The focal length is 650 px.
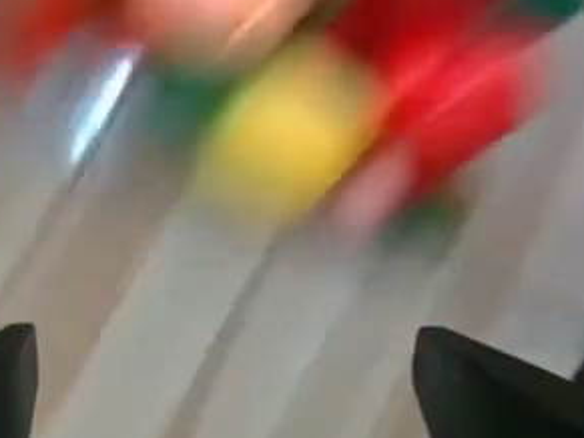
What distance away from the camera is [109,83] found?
23.8 cm

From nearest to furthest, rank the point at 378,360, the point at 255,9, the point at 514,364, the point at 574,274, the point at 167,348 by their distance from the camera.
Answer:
the point at 514,364 < the point at 255,9 < the point at 167,348 < the point at 378,360 < the point at 574,274

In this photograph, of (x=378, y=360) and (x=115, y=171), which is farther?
(x=378, y=360)

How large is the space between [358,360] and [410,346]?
0.093 feet

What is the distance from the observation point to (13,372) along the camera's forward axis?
85 mm

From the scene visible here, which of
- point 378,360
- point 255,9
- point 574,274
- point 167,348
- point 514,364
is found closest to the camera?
point 514,364

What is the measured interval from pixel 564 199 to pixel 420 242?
88 millimetres

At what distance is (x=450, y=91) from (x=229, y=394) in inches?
5.80

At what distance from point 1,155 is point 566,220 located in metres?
0.274

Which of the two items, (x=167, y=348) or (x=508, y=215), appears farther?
(x=508, y=215)

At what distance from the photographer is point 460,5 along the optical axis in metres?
0.248

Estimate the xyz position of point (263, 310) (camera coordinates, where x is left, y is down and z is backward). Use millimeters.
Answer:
(13, 39, -278)

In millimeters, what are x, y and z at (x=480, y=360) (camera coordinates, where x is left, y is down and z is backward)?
(-26, 20, -96)

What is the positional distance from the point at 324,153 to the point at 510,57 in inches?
3.23

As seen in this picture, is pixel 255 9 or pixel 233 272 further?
pixel 233 272

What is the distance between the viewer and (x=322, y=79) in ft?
0.751

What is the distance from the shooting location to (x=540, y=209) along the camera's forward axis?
13.60 inches

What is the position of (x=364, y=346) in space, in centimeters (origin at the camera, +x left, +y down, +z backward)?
(-3.1, 5.8, -30.4)

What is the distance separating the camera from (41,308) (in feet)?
0.763

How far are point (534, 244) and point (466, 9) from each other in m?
0.141

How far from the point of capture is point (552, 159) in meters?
0.346

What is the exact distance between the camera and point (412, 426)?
0.322 m

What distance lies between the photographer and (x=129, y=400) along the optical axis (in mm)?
253
